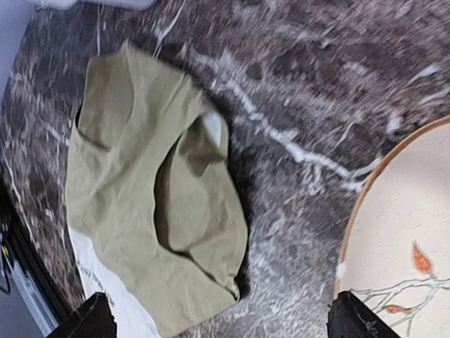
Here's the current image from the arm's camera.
Measuring sideways from the round cream plate located at (430, 257), which edge of the frame, left or right, could a ruler reach only in the longest distance?
left
If this image were split down the middle into two tiles, which tile would hold the part of the round cream plate located at (430, 257), left or right?
right
